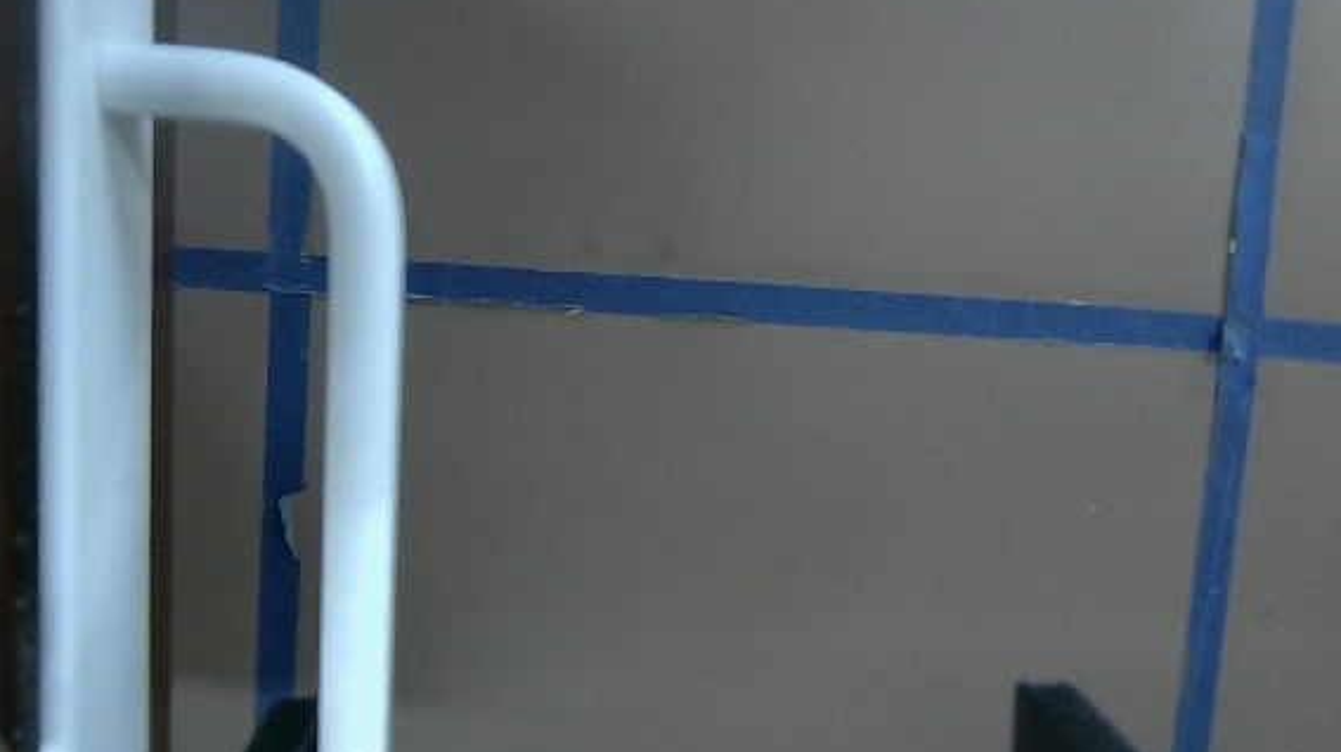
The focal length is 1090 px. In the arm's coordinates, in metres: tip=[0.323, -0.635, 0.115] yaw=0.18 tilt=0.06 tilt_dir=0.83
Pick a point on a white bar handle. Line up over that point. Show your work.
White bar handle: pixel (102, 72)
Going straight down, the gripper lands at: (615, 517)
Gap right in the image ≈ -0.064 m
Gap up in the image ≈ 0.088 m
Image right, in the arm's axes = (cos(yaw), sin(yaw)) = (cos(0.18), sin(0.18)) = (0.984, 0.179)
Image up, in the arm's axes = (-sin(yaw), cos(yaw)) = (-0.179, 0.984)
Move = gap right * image right + gap up * image up = -0.064 * (0.984, 0.179) + 0.088 * (-0.179, 0.984) = (-0.079, 0.075) m
Goal = tip + move = (0.323, -0.635) + (-0.079, 0.075) = (0.244, -0.560) m
Length of the move = sqrt((-0.079)^2 + 0.075^2) = 0.109 m
Lined up already (within 0.02 m)? 0.109 >= 0.02, so no
